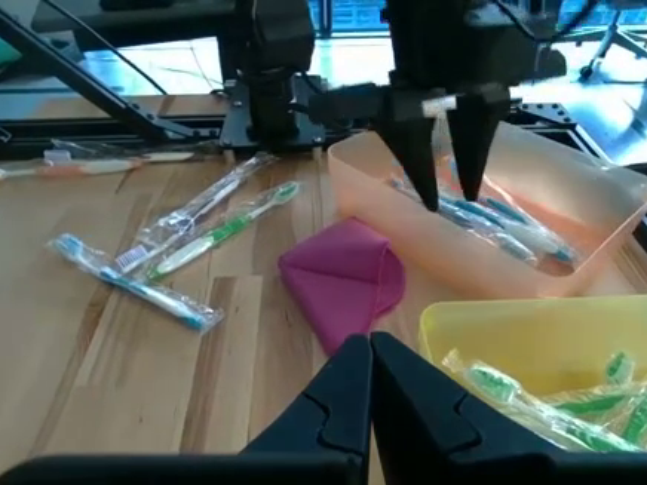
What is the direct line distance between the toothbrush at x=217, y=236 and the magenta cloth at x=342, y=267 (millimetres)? 137
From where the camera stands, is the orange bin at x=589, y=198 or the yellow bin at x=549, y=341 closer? yellow bin
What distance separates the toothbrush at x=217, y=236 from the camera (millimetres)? 471
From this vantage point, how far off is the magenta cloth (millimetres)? 415
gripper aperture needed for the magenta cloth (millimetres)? 93
